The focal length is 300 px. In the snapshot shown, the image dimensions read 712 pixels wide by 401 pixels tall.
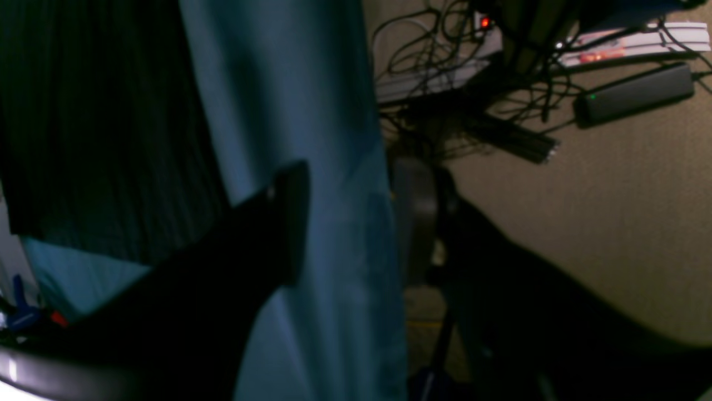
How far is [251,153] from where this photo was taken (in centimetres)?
21.9

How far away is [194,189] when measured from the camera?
262 mm

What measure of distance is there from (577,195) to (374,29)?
27.64 inches

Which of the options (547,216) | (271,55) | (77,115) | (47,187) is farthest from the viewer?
(547,216)

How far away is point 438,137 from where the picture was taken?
2.870ft

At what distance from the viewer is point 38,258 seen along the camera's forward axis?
0.530m

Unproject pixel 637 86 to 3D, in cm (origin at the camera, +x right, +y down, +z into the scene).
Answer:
(61.3, -26.1, 66.1)

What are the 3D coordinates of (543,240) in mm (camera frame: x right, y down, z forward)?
(513, 106, 853)

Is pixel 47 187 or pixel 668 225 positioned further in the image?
pixel 668 225

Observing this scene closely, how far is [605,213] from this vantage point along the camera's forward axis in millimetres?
773

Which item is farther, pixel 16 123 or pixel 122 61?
pixel 16 123

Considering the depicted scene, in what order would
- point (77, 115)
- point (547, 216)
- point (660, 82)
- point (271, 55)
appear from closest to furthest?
point (271, 55)
point (77, 115)
point (660, 82)
point (547, 216)

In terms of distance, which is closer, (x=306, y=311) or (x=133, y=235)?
(x=306, y=311)

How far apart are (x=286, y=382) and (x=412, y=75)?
0.766 m

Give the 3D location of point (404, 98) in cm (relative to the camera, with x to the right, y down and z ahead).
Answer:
(11.9, -29.4, 84.4)

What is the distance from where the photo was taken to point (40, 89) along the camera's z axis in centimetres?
32.9

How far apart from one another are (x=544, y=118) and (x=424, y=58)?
1.111ft

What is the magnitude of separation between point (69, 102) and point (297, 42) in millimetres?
301

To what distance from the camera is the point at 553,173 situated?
0.787m

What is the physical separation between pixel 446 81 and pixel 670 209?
622 mm

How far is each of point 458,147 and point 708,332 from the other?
2.633 feet

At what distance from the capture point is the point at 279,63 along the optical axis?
0.184 meters

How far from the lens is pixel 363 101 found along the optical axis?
0.187 metres
